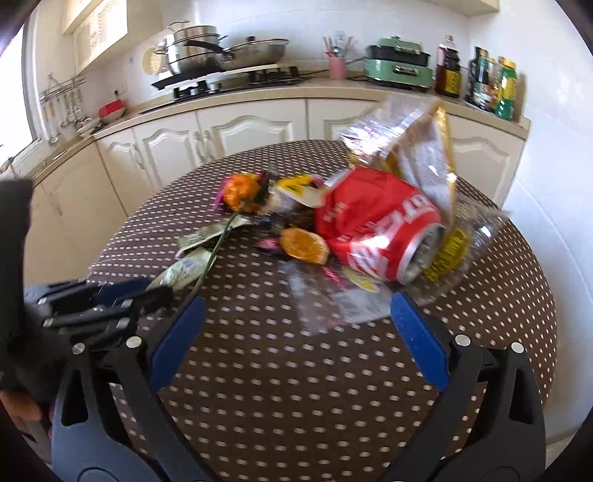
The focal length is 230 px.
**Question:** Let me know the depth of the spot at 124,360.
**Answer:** The depth is 5.2 centimetres.

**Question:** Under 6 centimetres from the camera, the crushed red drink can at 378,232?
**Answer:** no

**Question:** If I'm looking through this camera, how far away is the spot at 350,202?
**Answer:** It's 18.4 centimetres away.

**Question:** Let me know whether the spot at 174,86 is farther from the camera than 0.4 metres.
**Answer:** yes

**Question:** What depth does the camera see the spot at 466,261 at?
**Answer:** About 15.6 centimetres from the camera.

